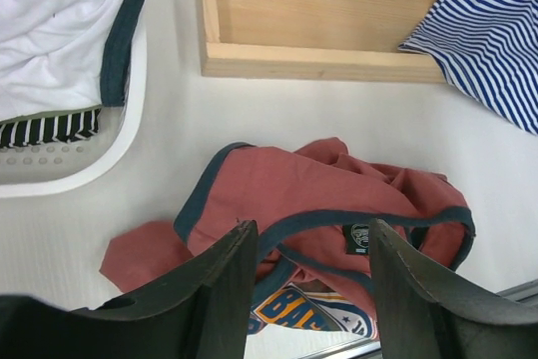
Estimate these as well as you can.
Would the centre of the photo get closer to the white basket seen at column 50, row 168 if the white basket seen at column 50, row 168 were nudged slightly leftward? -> no
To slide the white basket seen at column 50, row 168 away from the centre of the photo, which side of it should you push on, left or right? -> right
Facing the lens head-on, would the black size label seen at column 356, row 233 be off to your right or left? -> left
